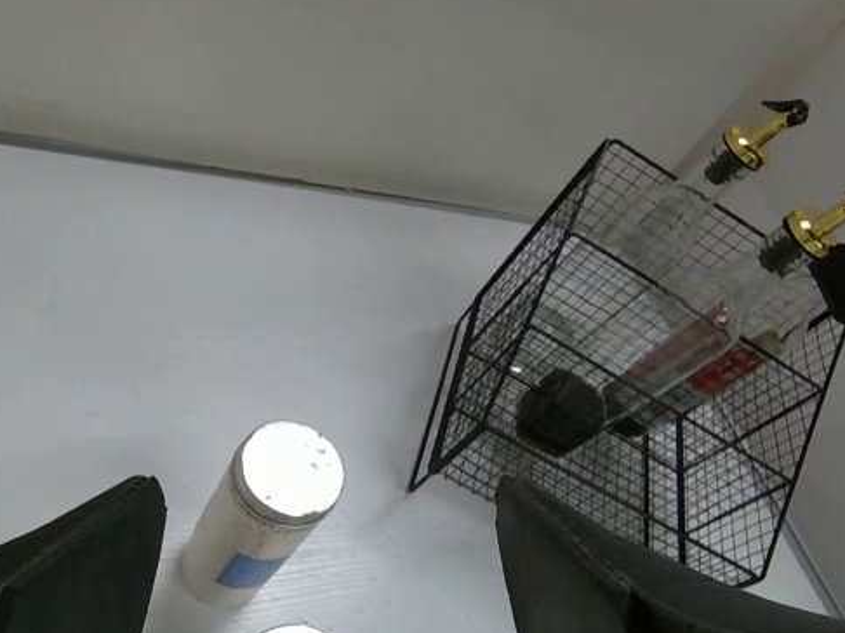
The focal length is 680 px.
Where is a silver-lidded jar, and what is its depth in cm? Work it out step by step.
Position in the image: (282, 484)
Endpoints: (221, 482), (296, 549)
Size in the image = √((296 - 221)² + (549 - 482)²) = 101 px
Actual size ≈ 5.6 cm
Distance from the camera = focal length × actual size / size in the image = 680 × 5.6 / 101 = 37.7 cm
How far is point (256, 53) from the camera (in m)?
0.600
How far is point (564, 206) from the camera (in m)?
0.554
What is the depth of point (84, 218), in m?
0.571
